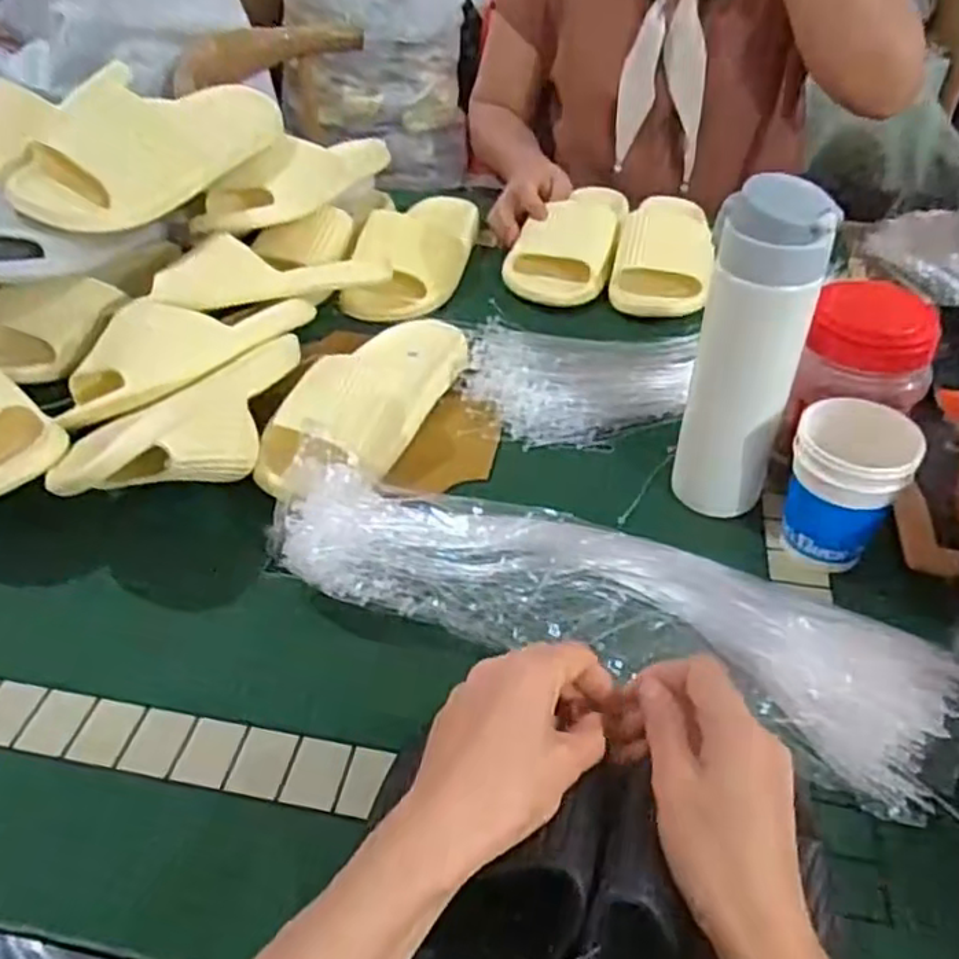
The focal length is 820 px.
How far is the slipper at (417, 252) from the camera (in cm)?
86.6
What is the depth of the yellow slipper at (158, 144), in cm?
73.3
